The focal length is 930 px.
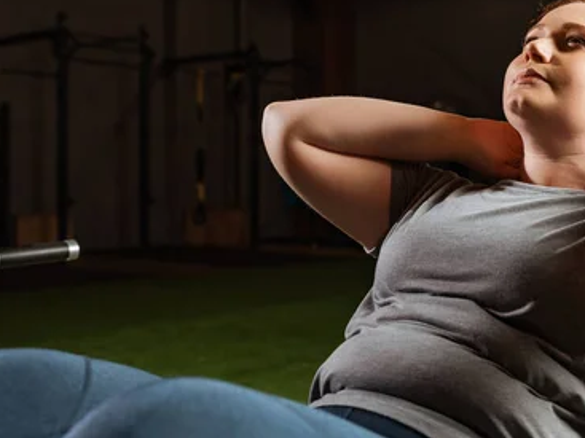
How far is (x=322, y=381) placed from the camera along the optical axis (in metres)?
1.06

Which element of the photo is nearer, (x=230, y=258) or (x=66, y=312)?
(x=66, y=312)

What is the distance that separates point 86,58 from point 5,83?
827mm

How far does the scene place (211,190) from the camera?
9.23 m

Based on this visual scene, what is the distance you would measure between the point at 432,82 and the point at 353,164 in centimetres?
831

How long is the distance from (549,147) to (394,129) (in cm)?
20

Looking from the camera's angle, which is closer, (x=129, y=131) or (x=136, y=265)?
(x=136, y=265)

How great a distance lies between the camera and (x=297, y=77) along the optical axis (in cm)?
975

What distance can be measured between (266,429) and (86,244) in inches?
306

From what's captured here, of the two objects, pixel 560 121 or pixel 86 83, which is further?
pixel 86 83

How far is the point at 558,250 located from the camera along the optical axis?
0.96 meters

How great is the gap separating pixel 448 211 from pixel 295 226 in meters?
8.58

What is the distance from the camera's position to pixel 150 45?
8.86 meters

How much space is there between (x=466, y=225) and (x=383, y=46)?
892 centimetres

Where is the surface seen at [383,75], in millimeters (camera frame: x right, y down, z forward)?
(954, -1508, 9742)

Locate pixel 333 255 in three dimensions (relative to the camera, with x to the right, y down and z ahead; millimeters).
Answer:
(336, 296, 7552)

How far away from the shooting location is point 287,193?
9.27 m

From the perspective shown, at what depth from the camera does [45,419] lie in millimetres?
1021

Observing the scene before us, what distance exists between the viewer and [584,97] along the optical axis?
104cm

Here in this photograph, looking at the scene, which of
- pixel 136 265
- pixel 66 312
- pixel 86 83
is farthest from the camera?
pixel 86 83

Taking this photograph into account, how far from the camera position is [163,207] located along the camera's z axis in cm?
896

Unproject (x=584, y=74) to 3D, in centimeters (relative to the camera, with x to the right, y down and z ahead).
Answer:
(33, -16, 103)

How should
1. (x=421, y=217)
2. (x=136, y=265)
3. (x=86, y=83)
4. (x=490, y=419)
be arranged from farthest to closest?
(x=86, y=83)
(x=136, y=265)
(x=421, y=217)
(x=490, y=419)
